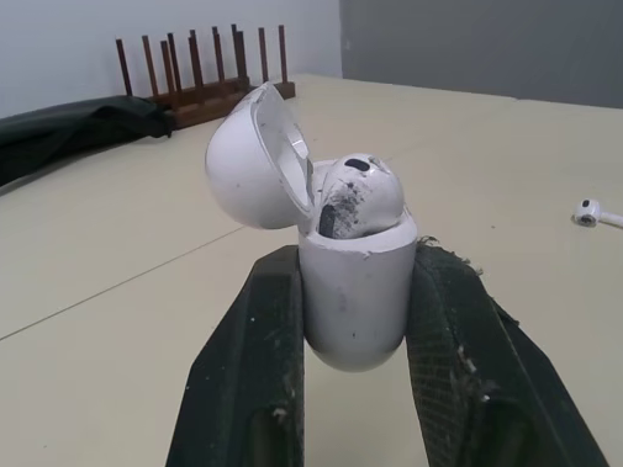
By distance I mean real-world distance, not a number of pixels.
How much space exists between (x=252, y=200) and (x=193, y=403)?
30 millimetres

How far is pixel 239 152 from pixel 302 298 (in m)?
0.028

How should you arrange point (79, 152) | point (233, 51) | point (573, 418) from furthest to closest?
1. point (233, 51)
2. point (79, 152)
3. point (573, 418)

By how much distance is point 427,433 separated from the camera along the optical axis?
0.075 meters

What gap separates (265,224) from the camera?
0.079m

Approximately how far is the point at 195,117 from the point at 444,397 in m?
0.580

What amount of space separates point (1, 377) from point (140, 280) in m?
0.084

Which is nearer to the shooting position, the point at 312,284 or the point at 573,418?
the point at 573,418

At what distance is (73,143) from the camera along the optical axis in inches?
20.11

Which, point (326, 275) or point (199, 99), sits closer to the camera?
point (326, 275)

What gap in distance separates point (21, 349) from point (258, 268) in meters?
0.203

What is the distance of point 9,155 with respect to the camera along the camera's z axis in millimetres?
456

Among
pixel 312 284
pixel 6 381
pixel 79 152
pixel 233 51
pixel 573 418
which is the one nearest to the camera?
pixel 573 418

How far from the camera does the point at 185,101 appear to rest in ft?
2.036

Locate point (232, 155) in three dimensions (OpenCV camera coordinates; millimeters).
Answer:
(-12, -12, 72)

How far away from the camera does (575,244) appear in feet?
0.885

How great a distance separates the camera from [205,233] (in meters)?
0.323

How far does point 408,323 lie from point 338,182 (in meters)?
0.028

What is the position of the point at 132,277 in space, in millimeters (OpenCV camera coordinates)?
(-104, 26, 279)

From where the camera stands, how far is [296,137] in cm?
8.3

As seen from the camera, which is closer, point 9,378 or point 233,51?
point 9,378

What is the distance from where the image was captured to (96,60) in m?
0.603

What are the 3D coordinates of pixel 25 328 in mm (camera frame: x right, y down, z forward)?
(-147, 49, 244)
